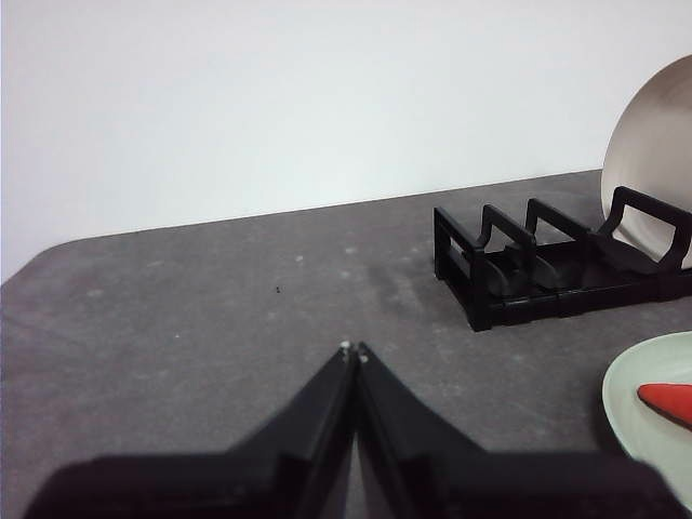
Check whether the point at (531, 267) lies at a greater depth than the point at (92, 200). Write 1 for yes and 0 for no. 0
Check whether the point at (555, 403) lies at a greater depth than the point at (159, 296). Write 1 for yes and 0 for no. 0
Check whether the point at (212, 17) lies at a greater depth than the point at (257, 308). Write 1 for yes and 0 for no. 1
Let me know whether the point at (668, 191) is farther from the camera than 90 centimeters. Write 1 for yes and 0 for no. 0
how far apart the point at (555, 403) and the point at (159, 296) Around 41.6 centimeters, point to point.
